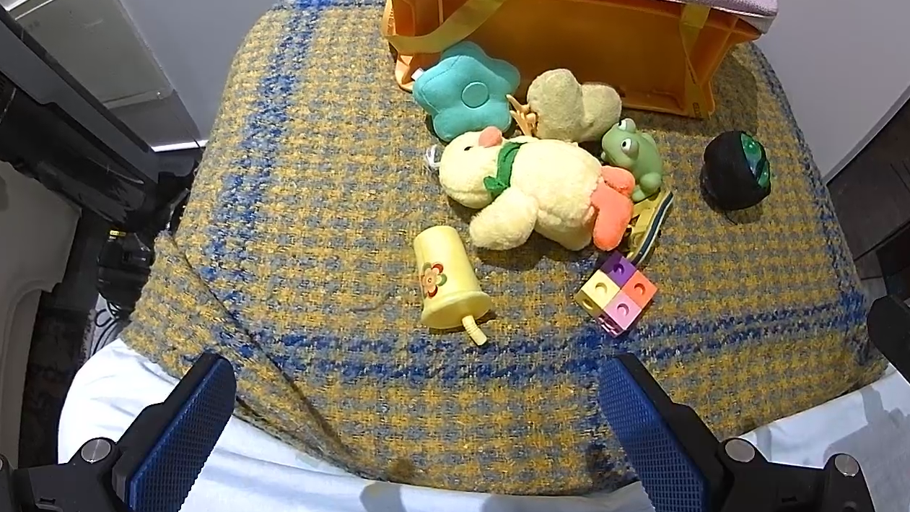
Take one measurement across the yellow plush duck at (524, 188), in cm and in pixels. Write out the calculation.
True size ~ 12.8 cm
Edges: (442, 188), (633, 189)
Size in the image = sqrt((633 - 442)**2 + (189 - 188)**2) = 191 px
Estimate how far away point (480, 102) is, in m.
0.32
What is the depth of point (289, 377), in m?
0.27
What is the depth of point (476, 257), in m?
0.30
